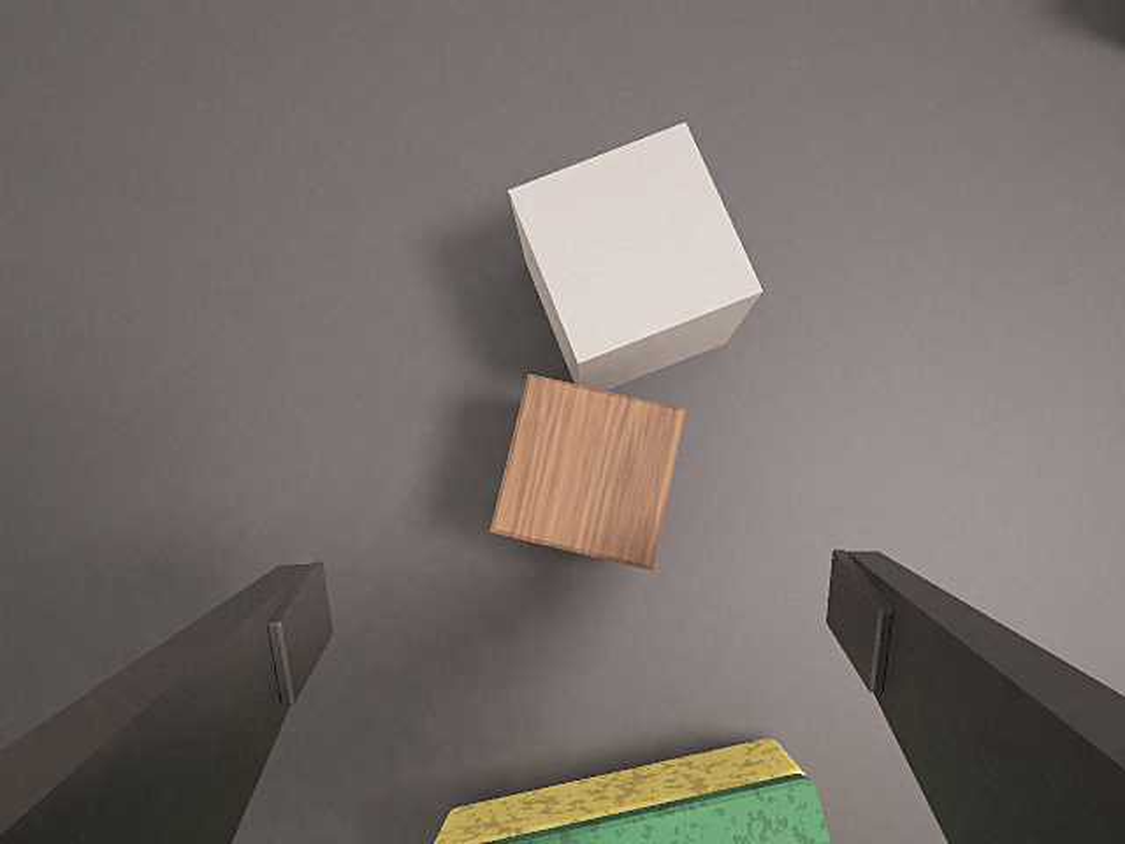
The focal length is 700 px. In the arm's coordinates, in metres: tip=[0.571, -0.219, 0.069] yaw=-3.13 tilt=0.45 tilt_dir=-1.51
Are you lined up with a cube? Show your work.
Cube: pixel (589, 472)
Going straight down, the gripper lands at: (582, 568)
Error right in the image ≈ 0.003 m
Error up in the image ≈ 0.026 m
Image right, in the arm's axes = (cos(yaw), sin(yaw)) = (cos(-3.13), sin(-3.13)) = (-1.000, -0.012)
Image up, in the arm's axes = (-sin(yaw), cos(yaw)) = (0.012, -1.000)
Move = error right × image right + error up × image up = 0.003 × (-1.000, -0.012) + 0.026 × (0.012, -1.000) = (-0.003, -0.026) m
New position = tip + move = (0.571, -0.219) + (-0.003, -0.026) = (0.568, -0.245) m
Length of the move = √((-0.003)² + (-0.026)²) = 0.026 m
Lined up (within 0.02 m)? 0.026 ≥ 0.02, so no
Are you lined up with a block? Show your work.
Block: pixel (635, 259)
Going straight down, the gripper lands at: (582, 568)
Error right in the image ≈ 0.016 m
Error up in the image ≈ 0.079 m
Image right, in the arm's axes = (cos(yaw), sin(yaw)) = (cos(-3.13), sin(-3.13)) = (-1.000, -0.012)
Image up, in the arm's axes = (-sin(yaw), cos(yaw)) = (0.012, -1.000)
Move = error right × image right + error up × image up = 0.016 × (-1.000, -0.012) + 0.079 × (0.012, -1.000) = (-0.015, -0.079) m
New position = tip + move = (0.571, -0.219) + (-0.015, -0.079) = (0.556, -0.298) m
Length of the move = √((-0.015)² + (-0.079)²) = 0.080 m
Lined up (within 0.02 m)? 0.080 ≥ 0.02, so no
